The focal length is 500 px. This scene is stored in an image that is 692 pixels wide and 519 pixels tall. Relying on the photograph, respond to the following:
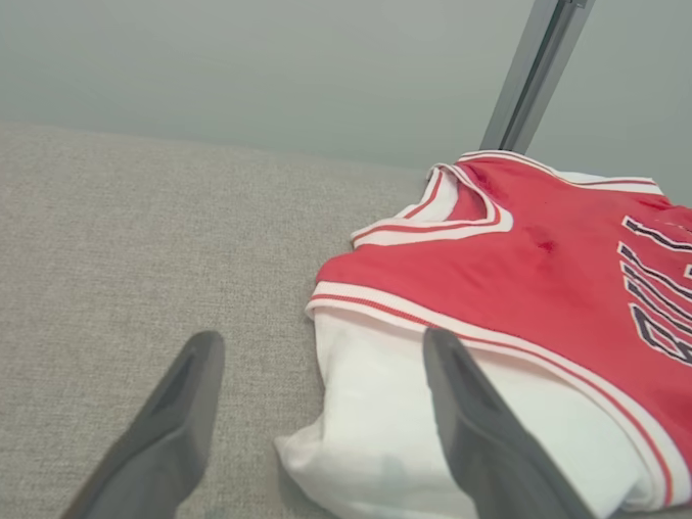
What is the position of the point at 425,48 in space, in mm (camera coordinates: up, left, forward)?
(244, -93, 611)

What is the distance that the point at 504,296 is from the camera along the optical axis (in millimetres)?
222

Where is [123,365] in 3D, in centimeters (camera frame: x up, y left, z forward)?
(-3.8, 7.9, 17.3)

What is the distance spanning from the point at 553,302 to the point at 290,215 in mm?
142

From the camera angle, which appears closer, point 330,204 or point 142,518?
point 142,518

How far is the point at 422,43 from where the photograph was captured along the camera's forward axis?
60.7 centimetres

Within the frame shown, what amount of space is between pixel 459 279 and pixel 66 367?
6.30 inches

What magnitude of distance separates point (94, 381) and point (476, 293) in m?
0.155

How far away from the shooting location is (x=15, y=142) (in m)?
0.305

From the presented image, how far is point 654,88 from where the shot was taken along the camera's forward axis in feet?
2.217

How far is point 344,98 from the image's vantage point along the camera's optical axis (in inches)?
24.82

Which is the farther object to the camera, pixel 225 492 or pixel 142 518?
pixel 225 492

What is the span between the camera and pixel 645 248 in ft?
0.920

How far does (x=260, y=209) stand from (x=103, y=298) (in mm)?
107

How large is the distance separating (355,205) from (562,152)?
51.7 centimetres

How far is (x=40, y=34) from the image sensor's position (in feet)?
1.782

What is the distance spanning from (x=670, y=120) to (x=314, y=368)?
2.366ft

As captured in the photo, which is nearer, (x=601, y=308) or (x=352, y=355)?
(x=352, y=355)

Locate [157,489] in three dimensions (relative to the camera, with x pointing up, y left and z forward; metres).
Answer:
(-0.034, 0.028, 0.070)

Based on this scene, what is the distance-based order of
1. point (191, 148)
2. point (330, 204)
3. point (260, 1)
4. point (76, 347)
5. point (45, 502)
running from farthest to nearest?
1. point (260, 1)
2. point (191, 148)
3. point (330, 204)
4. point (76, 347)
5. point (45, 502)

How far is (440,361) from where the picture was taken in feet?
0.301

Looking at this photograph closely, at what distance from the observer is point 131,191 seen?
0.908ft

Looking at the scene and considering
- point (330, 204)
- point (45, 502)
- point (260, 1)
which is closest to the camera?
point (45, 502)
